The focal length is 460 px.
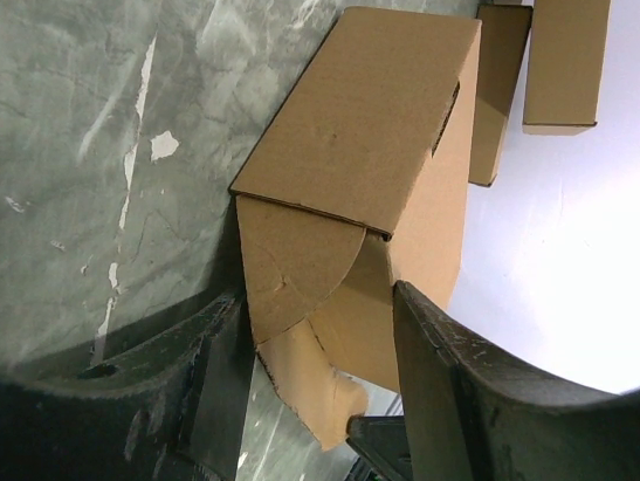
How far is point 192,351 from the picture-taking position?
0.296ft

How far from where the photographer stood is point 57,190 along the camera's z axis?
0.278ft

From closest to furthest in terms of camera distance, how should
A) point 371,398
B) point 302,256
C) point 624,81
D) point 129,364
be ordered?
point 129,364 → point 302,256 → point 371,398 → point 624,81

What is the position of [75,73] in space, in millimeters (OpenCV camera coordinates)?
(-44, -30, 82)

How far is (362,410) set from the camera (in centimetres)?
31.0

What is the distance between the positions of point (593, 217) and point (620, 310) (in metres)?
0.134

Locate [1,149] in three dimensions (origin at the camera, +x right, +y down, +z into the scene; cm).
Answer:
(-5.1, -1.5, 7.4)

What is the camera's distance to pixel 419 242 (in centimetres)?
14.7

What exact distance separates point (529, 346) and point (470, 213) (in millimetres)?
214

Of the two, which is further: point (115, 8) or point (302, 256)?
point (302, 256)

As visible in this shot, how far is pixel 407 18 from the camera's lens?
0.520 feet

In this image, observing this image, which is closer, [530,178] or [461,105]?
[461,105]

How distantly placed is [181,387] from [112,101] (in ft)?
0.186

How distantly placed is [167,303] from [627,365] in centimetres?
69.6

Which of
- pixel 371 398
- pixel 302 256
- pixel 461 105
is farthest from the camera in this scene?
pixel 371 398

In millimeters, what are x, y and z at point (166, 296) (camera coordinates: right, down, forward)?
(-40, 15, 121)

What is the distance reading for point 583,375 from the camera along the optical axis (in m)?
0.639

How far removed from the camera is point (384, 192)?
0.403 feet

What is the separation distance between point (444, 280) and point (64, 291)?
0.169m

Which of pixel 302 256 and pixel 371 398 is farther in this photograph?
pixel 371 398

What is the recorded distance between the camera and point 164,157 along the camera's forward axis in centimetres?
10.8

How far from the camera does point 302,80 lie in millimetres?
153
